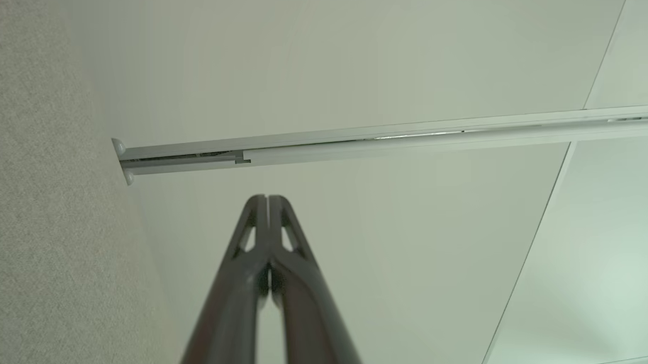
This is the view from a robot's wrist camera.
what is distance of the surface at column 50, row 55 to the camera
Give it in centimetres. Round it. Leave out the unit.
25
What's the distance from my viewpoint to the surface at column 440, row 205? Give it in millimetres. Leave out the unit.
906
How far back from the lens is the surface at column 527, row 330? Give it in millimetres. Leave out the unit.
1256
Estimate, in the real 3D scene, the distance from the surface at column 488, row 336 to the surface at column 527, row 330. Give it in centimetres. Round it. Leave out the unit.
14
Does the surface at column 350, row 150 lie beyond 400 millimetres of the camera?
Yep
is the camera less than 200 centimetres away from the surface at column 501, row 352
Yep
